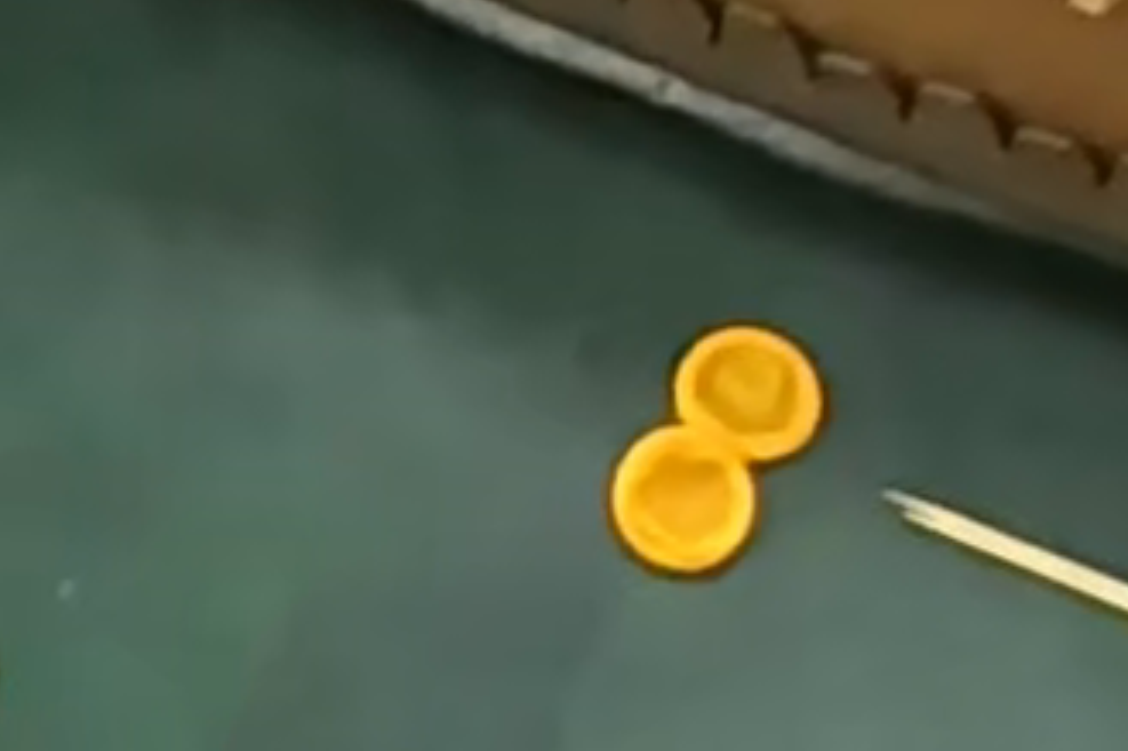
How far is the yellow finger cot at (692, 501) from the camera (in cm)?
34.7
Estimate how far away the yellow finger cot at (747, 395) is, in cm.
35.2
